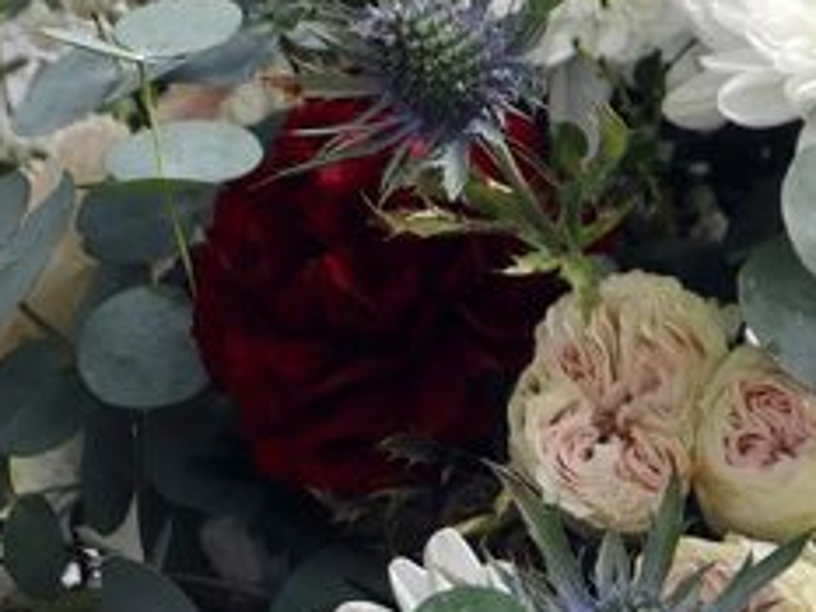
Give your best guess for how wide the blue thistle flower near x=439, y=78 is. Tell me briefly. Looks like 3.1 centimeters.
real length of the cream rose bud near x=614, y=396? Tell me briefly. close to 4.0 centimeters
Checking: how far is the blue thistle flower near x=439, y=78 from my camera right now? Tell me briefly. Its depth is about 74.7 centimeters.
